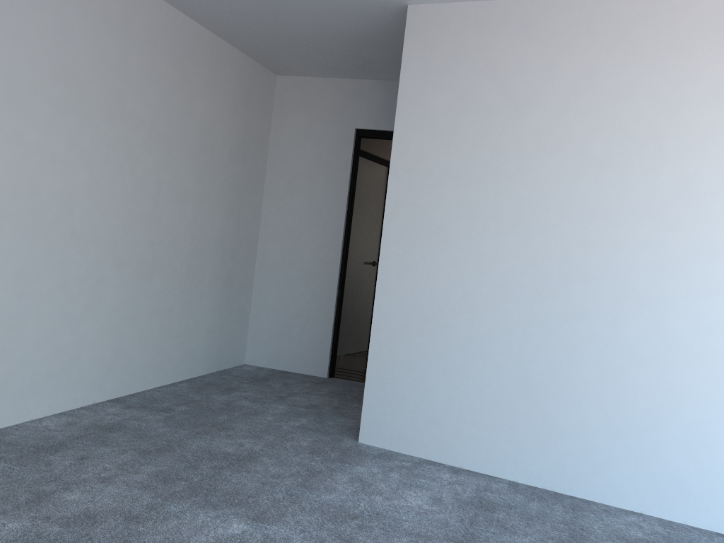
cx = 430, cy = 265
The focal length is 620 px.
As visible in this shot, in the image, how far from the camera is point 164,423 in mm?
3476

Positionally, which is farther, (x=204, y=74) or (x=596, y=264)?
(x=204, y=74)

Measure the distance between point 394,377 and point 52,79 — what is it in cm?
235

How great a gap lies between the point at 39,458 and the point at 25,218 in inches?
46.3

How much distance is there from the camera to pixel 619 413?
3.01 metres

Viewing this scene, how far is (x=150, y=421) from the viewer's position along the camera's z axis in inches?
137

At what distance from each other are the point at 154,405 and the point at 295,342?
156 cm

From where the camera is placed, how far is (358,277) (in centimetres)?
649

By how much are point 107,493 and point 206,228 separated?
96.1 inches

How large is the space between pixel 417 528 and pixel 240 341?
3183mm

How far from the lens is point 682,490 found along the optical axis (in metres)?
2.89

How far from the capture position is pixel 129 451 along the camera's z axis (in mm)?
2991

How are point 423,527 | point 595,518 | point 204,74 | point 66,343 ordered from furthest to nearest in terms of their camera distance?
point 204,74 → point 66,343 → point 595,518 → point 423,527

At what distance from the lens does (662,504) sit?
2.92 m

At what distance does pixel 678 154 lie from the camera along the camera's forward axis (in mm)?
2948

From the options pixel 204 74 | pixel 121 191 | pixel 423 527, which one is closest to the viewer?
pixel 423 527

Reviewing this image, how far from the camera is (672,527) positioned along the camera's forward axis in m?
2.83

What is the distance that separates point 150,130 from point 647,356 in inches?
127

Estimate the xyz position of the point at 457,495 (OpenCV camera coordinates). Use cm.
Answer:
(13, 108, 291)

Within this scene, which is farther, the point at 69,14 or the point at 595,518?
the point at 69,14

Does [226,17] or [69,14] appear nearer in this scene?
[69,14]

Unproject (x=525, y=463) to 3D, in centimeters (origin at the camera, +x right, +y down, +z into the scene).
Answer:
(49, 101, 318)

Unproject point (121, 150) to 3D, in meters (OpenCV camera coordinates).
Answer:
(-1.83, -0.68, 3.69)
